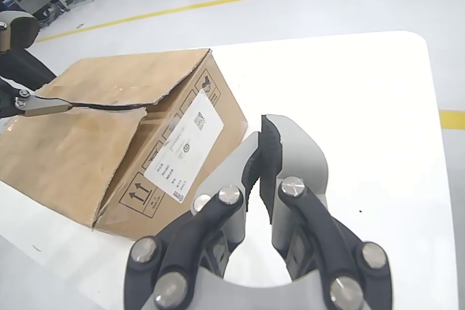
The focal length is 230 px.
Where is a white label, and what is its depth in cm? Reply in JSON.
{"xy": [181, 148], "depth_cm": 28.4}
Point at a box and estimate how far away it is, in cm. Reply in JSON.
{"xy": [84, 148], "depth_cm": 25.7}
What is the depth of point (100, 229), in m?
0.209
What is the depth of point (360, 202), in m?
0.300
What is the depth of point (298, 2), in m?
1.882
